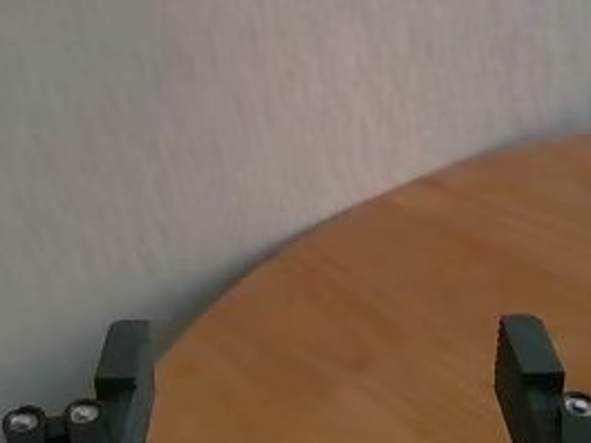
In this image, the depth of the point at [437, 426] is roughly 410 millimetres.
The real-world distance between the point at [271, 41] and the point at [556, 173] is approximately 198 millimetres.
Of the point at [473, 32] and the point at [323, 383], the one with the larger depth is the point at [473, 32].
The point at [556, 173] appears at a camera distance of 551 millimetres.
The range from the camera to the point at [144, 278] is 530 millimetres.
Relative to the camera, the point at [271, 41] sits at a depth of 493 millimetres.
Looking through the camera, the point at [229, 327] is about 495 millimetres away.
